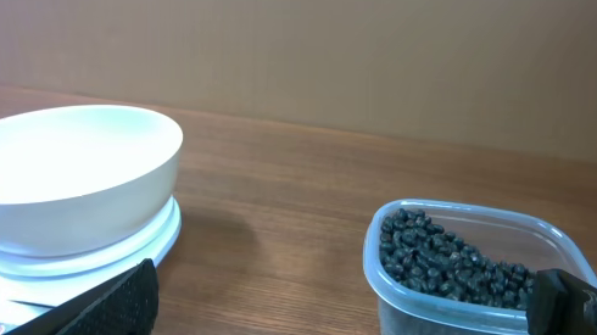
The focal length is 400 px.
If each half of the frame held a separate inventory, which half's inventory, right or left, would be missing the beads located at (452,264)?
left
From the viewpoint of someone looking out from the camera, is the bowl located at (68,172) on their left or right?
left
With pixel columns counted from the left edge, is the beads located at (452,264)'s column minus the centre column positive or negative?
positive
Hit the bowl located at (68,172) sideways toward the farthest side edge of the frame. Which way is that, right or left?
right
